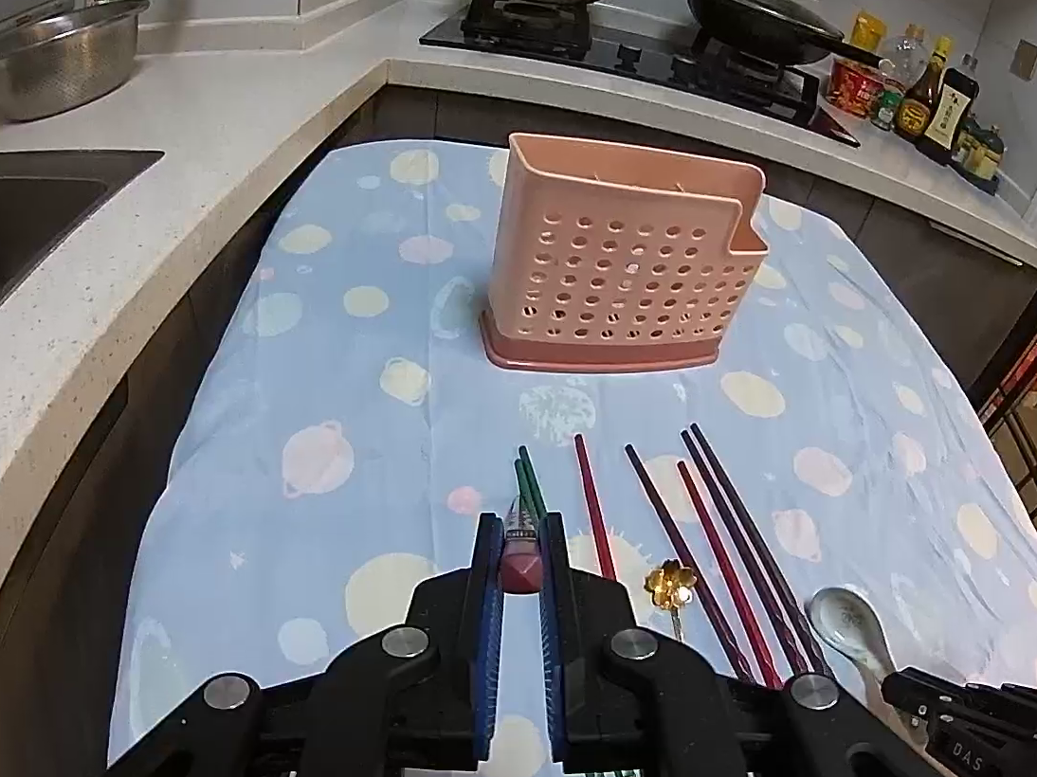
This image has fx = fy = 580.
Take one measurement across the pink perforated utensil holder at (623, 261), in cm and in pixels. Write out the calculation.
Physical span ≈ 16.1 cm
Edge pixels: (612, 374), (643, 147)
Span in the image = √((643 - 612)² + (374 - 147)²) = 229 px
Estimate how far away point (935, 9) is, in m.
0.967
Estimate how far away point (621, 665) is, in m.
0.069
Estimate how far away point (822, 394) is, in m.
0.443
